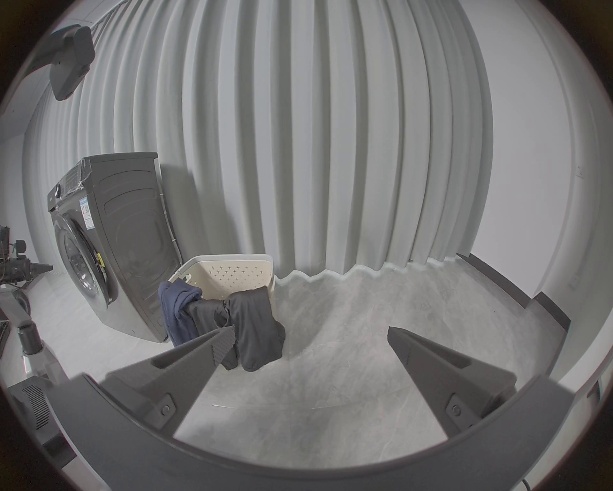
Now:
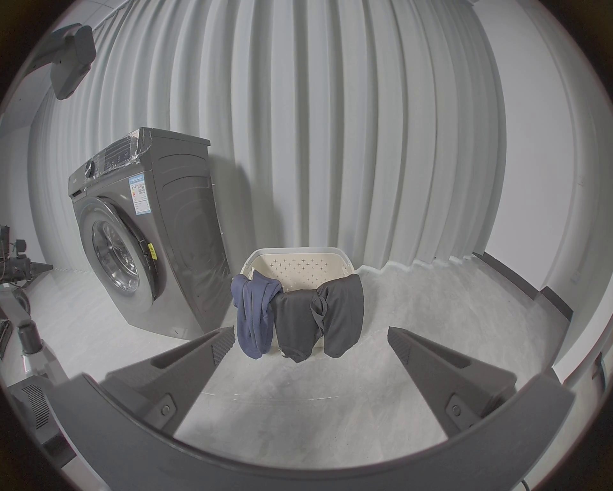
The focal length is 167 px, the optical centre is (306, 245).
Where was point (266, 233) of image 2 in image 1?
[219, 238]
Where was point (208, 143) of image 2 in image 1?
[155, 156]
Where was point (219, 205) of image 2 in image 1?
[174, 212]
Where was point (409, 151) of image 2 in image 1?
[370, 144]
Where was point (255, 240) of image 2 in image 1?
[209, 245]
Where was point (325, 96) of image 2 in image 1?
[266, 94]
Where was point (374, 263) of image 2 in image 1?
[337, 268]
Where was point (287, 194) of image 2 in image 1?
[235, 199]
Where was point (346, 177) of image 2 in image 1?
[296, 178]
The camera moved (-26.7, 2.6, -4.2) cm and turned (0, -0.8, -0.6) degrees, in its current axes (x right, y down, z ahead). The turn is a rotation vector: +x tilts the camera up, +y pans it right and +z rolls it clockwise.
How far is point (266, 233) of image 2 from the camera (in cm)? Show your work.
Match in image 1: (219, 238)
Lens distortion: too large to triangulate
Depth: about 98.2 cm
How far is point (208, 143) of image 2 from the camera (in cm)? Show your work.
Match in image 1: (155, 156)
Lens distortion: too large to triangulate
Depth: about 61.1 cm
